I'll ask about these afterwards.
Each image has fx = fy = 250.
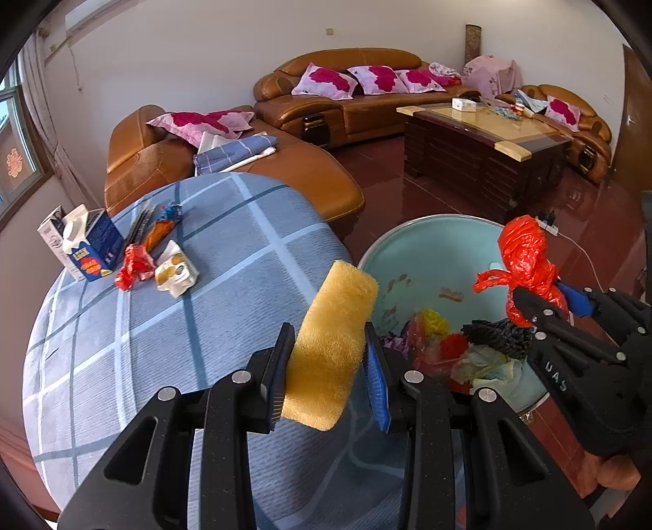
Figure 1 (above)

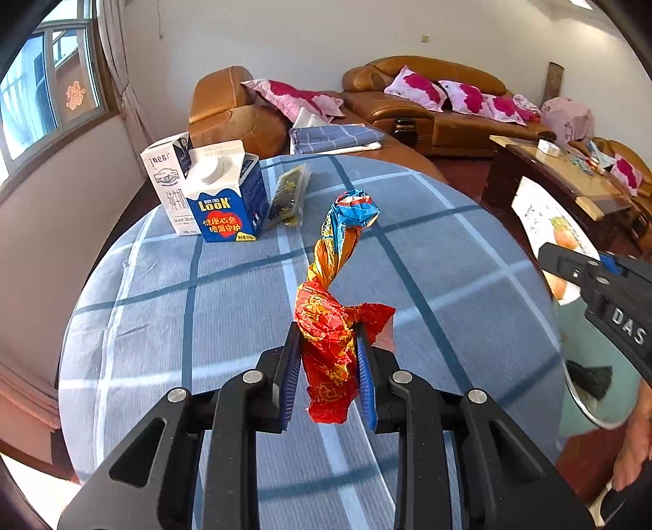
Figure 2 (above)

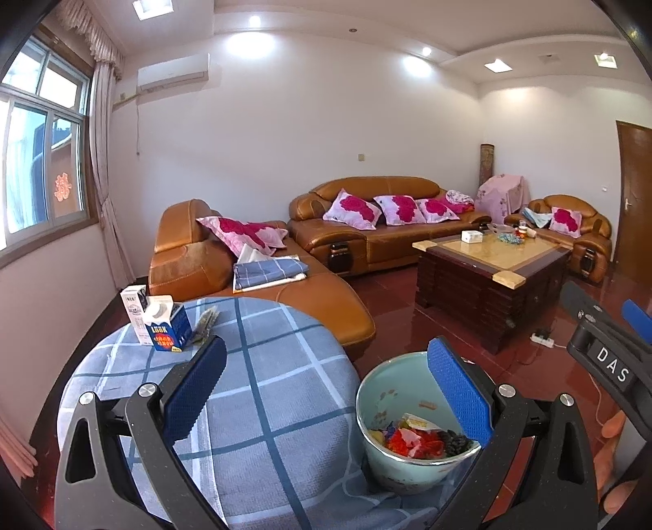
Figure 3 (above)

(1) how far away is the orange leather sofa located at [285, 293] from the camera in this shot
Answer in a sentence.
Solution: In camera coordinates, the orange leather sofa located at [285, 293] has a depth of 1118 mm.
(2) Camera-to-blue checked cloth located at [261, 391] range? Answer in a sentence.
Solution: The depth of the blue checked cloth located at [261, 391] is 335 mm.
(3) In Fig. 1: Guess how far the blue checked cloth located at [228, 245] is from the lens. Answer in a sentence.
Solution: In camera coordinates, the blue checked cloth located at [228, 245] has a depth of 253 mm.
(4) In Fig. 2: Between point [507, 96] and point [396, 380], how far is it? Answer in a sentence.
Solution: From point [396, 380] to point [507, 96] it is 3320 mm.
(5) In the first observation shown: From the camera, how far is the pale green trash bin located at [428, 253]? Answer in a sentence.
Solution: The pale green trash bin located at [428, 253] is at a depth of 284 mm.
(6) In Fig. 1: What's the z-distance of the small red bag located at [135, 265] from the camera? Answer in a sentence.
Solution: The camera sees the small red bag located at [135, 265] at a depth of 230 mm.
